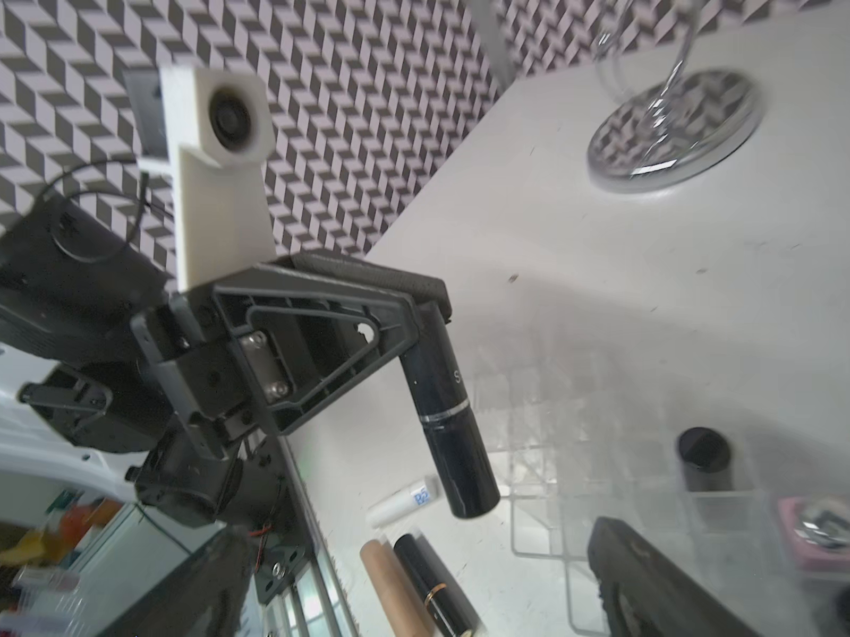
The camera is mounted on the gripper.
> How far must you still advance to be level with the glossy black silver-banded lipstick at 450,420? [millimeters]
About 36 mm along the axis.
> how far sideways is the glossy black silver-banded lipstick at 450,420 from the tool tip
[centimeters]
Probably 1.3 cm to the right.
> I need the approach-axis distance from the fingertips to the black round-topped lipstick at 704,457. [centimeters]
Around 6.0 cm to go.
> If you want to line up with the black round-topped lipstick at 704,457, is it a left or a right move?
Right!
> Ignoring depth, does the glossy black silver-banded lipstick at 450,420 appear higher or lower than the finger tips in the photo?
In the photo, the glossy black silver-banded lipstick at 450,420 appears higher than the finger tips.
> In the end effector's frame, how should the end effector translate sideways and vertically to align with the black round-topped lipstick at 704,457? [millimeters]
It's 133 mm to the right and 30 mm down in the gripper's frame.
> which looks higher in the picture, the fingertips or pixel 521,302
In the picture, pixel 521,302 appears higher than the fingertips.
